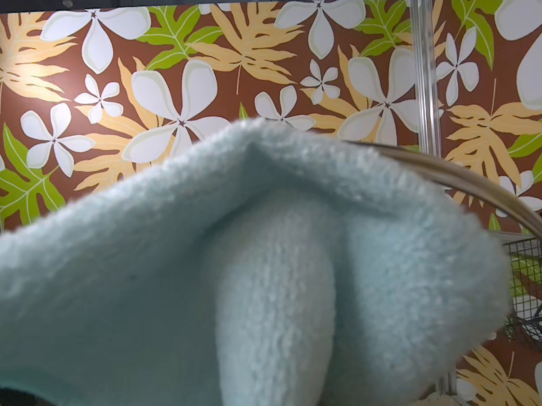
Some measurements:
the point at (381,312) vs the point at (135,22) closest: the point at (381,312)
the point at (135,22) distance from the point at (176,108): 0.19 m
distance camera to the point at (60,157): 0.68 m
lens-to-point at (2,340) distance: 0.05 m
